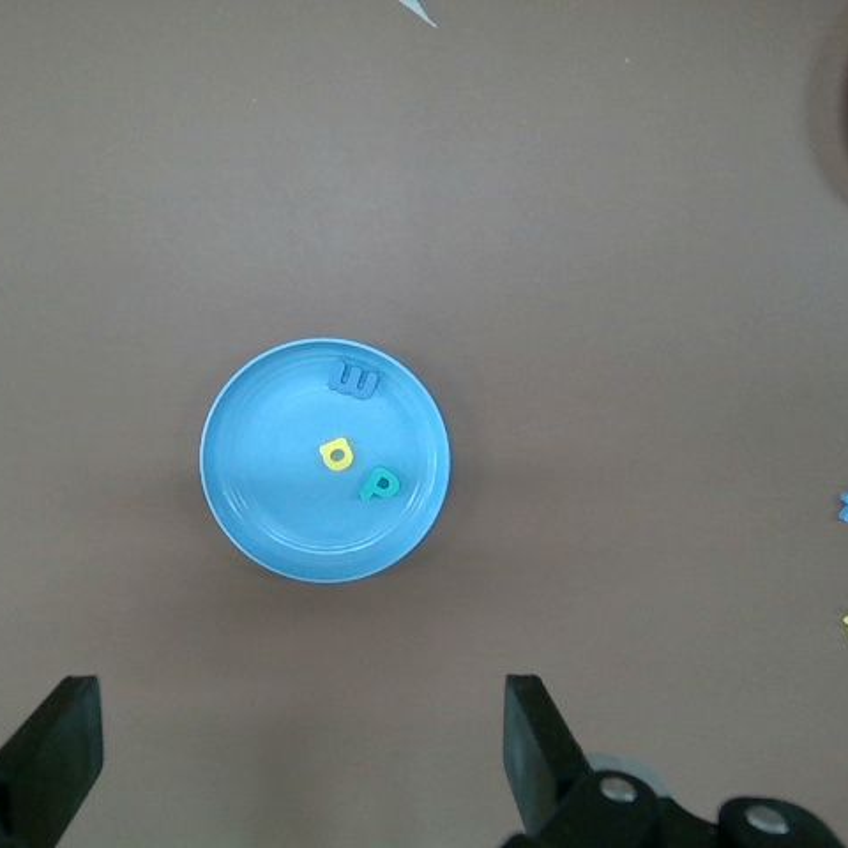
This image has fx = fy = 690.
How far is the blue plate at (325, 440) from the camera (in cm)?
55.3
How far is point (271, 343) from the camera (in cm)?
55.3
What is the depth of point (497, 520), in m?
0.576
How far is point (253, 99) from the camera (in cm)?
52.3
